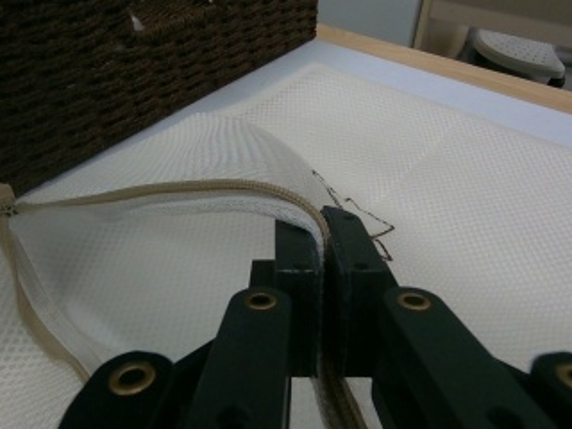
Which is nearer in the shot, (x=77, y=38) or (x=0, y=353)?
(x=0, y=353)

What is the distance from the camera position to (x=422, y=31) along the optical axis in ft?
4.31

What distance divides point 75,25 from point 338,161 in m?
0.19

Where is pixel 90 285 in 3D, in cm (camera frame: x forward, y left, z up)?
(19.9, 10.1, -3.6)

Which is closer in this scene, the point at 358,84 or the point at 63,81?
the point at 63,81

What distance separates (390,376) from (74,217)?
20.0cm

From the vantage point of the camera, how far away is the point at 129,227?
225 millimetres

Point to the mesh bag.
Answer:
[485,215]

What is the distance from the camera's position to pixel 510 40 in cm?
157.8

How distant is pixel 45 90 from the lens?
23.7 cm

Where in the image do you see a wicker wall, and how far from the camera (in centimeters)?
(83,81), 25.2 centimeters

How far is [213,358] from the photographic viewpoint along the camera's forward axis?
57 millimetres

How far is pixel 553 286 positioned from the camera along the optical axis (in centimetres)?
19.6

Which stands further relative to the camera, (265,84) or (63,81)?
(265,84)

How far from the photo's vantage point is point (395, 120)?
30.8 cm

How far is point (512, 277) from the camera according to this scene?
0.20 metres

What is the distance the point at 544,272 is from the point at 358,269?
175 millimetres

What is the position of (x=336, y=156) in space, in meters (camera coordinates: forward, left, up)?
(0.277, -0.036, 0.041)

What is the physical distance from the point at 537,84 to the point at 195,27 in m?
0.32
